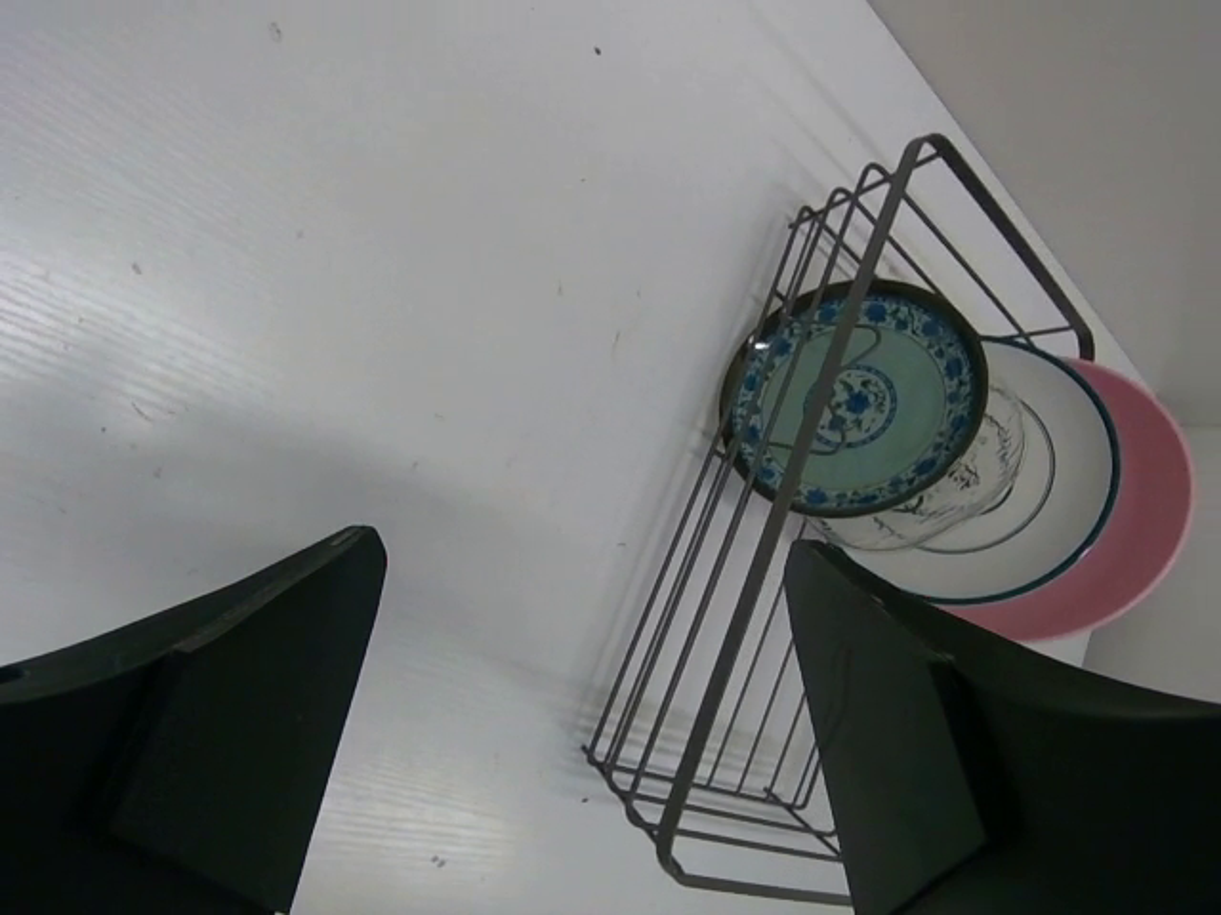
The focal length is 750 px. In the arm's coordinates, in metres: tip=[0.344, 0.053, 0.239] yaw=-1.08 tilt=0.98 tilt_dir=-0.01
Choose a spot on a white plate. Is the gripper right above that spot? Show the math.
White plate: at (1015, 548)
Where the gripper would land: (298, 472)
Offset right in the image ≈ 0.371 m
Offset up in the image ≈ -0.049 m
Image right, in the arm's axes = (cos(yaw), sin(yaw)) = (cos(-1.08), sin(-1.08)) = (0.471, -0.882)
Image up, in the arm's axes = (-sin(yaw), cos(yaw)) = (0.882, 0.471)
Move = offset right × image right + offset up × image up = 0.371 × (0.471, -0.882) + (-0.049) × (0.882, 0.471) = (0.132, -0.350) m
Goal = tip + move = (0.344, 0.053) + (0.132, -0.350) = (0.476, -0.297) m
Length of the move = √(0.132² + (-0.350)²) = 0.374 m
Lined up (within 0.02 m)? 0.374 ≥ 0.02, so no
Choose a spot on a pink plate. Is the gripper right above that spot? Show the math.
Pink plate: at (1138, 544)
Where the gripper would land: (298, 472)
Offset right in the image ≈ 0.403 m
Offset up in the image ≈ -0.042 m
Image right, in the arm's axes = (cos(yaw), sin(yaw)) = (cos(-1.08), sin(-1.08)) = (0.471, -0.882)
Image up, in the arm's axes = (-sin(yaw), cos(yaw)) = (0.882, 0.471)
Move = offset right × image right + offset up × image up = 0.403 × (0.471, -0.882) + (-0.042) × (0.882, 0.471) = (0.153, -0.375) m
Goal = tip + move = (0.344, 0.053) + (0.153, -0.375) = (0.497, -0.322) m
Length of the move = √(0.153² + (-0.375)²) = 0.405 m
Lined up (within 0.02 m)? 0.405 ≥ 0.02, so no
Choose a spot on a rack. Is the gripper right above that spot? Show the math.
Rack: at (718, 782)
Where the gripper would land: (298, 472)
Offset right in the image ≈ 0.267 m
Offset up in the image ≈ -0.221 m
Image right, in the arm's axes = (cos(yaw), sin(yaw)) = (cos(-1.08), sin(-1.08)) = (0.471, -0.882)
Image up, in the arm's axes = (-sin(yaw), cos(yaw)) = (0.882, 0.471)
Move = offset right × image right + offset up × image up = 0.267 × (0.471, -0.882) + (-0.221) × (0.882, 0.471) = (-0.069, -0.340) m
Goal = tip + move = (0.344, 0.053) + (-0.069, -0.340) = (0.275, -0.287) m
Length of the move = √((-0.069)² + (-0.340)²) = 0.347 m
Lined up (within 0.02 m)? 0.347 ≥ 0.02, so no
